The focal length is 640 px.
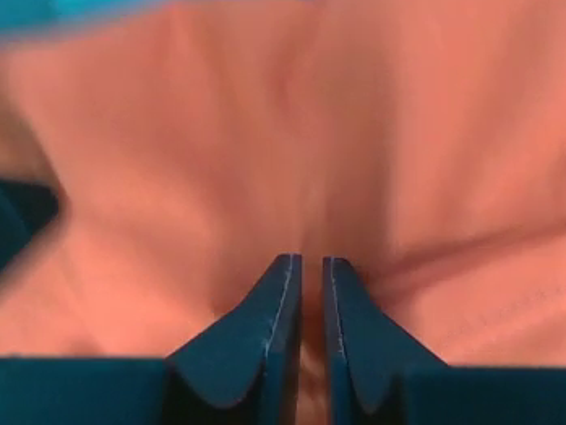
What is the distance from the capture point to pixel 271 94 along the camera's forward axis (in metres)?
0.146

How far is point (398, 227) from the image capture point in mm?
140

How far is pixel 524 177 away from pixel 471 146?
0.014 meters

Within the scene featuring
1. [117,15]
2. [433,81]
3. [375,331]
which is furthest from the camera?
[117,15]

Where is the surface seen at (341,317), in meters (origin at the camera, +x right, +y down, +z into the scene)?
(0.009, 0.017, 0.102)

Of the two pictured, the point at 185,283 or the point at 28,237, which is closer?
the point at 28,237

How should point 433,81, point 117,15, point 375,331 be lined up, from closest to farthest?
point 375,331, point 433,81, point 117,15

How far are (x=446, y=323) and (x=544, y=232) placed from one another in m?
0.030

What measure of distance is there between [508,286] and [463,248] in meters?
0.013

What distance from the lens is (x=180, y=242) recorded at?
15.7 centimetres

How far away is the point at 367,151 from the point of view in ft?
0.460

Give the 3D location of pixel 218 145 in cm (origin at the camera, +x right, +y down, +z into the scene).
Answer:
(-1.5, -1.6, 15.2)

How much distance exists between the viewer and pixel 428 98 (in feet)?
0.435

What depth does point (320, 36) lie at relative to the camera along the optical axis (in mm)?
139

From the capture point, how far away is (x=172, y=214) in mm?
156

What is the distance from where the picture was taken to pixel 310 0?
0.459ft

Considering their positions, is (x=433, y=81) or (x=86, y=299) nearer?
(x=433, y=81)

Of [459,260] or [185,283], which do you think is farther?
[185,283]

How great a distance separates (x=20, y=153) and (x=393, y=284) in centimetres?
9.6

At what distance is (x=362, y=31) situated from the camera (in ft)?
0.444

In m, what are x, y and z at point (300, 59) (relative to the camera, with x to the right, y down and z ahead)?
(0.004, -0.034, 0.142)

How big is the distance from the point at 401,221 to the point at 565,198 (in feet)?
0.118

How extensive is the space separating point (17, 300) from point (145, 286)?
0.112 feet
